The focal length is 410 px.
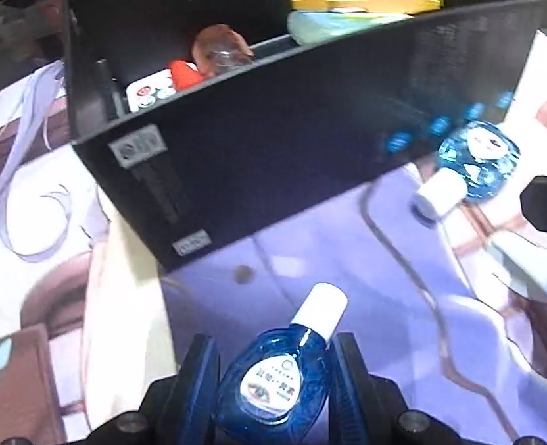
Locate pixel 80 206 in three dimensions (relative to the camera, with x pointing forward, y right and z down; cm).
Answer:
(17.5, -9.1, -0.8)

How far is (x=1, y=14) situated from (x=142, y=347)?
0.500 meters

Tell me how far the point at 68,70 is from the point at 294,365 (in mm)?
115

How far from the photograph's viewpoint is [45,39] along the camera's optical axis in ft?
0.962

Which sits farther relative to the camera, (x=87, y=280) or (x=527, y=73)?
(x=527, y=73)

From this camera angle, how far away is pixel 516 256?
138mm

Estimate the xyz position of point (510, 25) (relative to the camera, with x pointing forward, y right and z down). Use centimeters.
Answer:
(11.9, 8.8, -7.5)

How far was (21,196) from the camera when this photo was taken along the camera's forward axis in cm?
18.5

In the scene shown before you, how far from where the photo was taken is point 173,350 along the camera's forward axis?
0.443ft

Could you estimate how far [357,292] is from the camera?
139mm

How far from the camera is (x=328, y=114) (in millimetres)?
121

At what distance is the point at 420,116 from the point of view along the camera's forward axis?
0.142 m

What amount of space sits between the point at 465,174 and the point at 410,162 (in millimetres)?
28

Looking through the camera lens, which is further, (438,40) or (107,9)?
(107,9)

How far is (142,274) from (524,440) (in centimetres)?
14.0

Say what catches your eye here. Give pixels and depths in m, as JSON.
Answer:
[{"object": "dark blue bottle", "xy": [271, 383], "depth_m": 0.107}]

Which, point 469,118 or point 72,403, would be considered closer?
point 72,403

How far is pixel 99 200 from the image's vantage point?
0.176 meters
